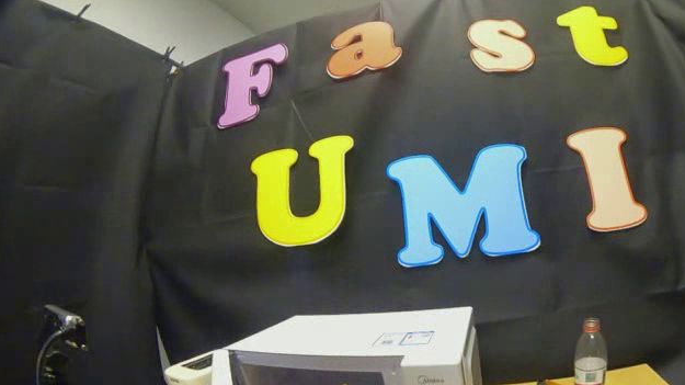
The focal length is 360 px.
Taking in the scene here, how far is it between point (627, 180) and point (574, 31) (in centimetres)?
55.1

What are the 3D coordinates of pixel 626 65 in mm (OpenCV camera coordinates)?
(745, -460, 700)

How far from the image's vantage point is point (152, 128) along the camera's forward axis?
1.24m

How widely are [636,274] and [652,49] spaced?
0.78 m

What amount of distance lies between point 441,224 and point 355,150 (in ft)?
1.04

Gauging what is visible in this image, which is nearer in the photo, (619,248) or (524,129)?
(619,248)

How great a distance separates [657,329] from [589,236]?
0.32 m

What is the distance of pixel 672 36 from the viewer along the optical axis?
2.041ft

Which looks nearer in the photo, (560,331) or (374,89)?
(560,331)

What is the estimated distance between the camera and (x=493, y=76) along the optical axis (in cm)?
84.5

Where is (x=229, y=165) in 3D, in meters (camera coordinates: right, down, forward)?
(-0.363, -0.106, 1.087)

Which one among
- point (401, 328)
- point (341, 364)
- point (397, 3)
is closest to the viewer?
point (341, 364)

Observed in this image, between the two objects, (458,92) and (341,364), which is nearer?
(341,364)

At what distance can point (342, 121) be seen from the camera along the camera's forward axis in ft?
3.19

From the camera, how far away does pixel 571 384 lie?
1.699 ft

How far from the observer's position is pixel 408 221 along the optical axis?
831 millimetres

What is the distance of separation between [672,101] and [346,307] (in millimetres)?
1093

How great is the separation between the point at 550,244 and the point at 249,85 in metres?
1.07

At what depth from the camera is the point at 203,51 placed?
2.10 m

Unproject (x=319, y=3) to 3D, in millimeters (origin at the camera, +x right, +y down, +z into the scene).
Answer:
(-278, -1580, 2285)

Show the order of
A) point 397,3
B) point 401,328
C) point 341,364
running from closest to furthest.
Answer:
point 341,364 → point 401,328 → point 397,3

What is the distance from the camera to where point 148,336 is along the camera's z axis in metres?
1.00

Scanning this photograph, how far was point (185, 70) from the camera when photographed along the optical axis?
1.35 metres
